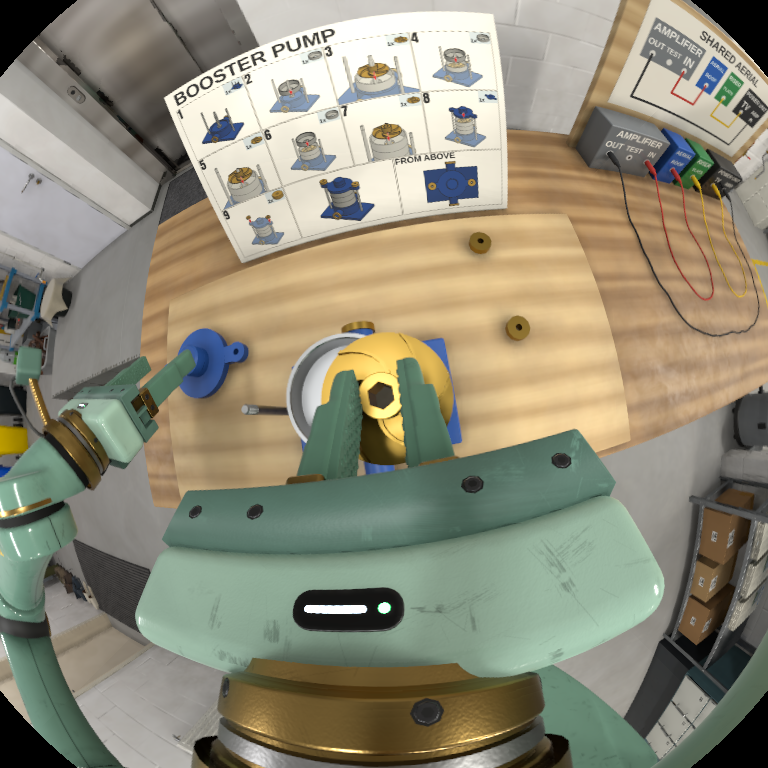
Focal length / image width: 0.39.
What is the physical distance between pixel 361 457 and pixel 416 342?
0.237ft

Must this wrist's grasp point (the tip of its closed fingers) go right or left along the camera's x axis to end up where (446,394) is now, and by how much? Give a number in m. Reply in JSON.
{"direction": "right", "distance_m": 0.037}

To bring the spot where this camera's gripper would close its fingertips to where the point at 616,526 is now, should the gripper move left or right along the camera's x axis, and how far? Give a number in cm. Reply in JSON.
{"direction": "right", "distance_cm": 4.4}

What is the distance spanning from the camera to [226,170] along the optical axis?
0.285 meters

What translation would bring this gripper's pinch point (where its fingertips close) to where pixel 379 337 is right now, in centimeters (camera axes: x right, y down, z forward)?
(0.0, -2.5, 1.8)

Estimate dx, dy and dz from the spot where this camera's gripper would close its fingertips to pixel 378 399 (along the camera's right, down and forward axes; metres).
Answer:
(-0.002, 0.014, 0.085)

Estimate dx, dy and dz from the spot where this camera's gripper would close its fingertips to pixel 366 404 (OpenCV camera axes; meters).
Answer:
(-0.006, 0.012, -0.004)

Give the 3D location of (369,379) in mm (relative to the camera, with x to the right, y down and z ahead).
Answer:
(-7, -2, 150)

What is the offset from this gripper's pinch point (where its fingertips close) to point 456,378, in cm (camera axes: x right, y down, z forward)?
(8.8, -0.5, 19.0)

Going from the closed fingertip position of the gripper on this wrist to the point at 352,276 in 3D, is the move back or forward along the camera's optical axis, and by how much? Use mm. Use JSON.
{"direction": "forward", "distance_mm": 220}

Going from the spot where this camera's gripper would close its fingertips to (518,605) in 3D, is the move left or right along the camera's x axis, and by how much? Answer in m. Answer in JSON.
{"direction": "right", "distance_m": 0.023}

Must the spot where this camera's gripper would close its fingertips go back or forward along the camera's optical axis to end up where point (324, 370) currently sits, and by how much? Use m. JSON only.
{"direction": "forward", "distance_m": 0.094}

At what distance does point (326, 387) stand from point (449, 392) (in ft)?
0.232

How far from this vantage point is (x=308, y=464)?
0.302ft

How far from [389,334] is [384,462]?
0.073 meters

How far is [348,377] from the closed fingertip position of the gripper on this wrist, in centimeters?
1.8

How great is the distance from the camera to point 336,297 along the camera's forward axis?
37.2cm

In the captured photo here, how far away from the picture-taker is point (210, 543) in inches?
2.14

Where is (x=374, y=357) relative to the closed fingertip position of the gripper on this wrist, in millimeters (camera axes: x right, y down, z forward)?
(-3, -13, 11)

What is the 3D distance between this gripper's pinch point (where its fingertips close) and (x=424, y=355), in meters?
0.032
